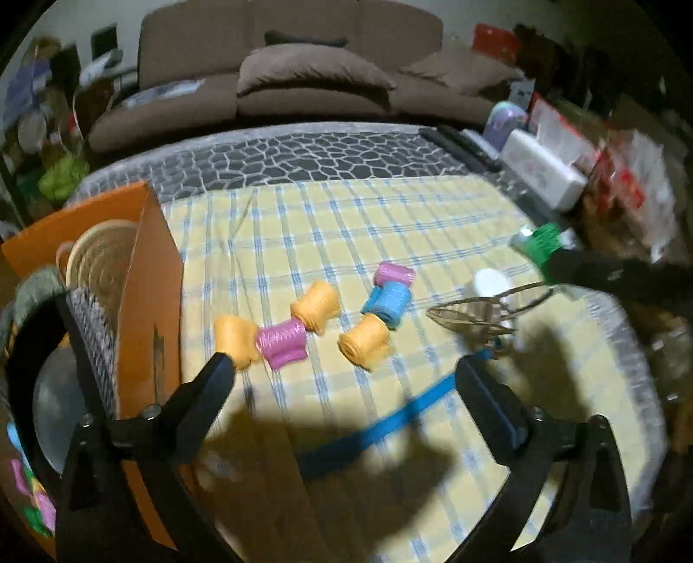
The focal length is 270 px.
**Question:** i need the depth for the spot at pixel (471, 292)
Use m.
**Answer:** approximately 0.217 m

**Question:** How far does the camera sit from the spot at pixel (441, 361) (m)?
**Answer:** approximately 0.191 m

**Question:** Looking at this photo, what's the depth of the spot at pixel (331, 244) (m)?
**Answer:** approximately 0.252 m

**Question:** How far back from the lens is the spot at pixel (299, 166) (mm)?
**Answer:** approximately 340 mm

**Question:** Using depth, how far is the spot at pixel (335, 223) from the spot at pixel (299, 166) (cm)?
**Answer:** approximately 13.0 cm

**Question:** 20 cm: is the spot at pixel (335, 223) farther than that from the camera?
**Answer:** yes

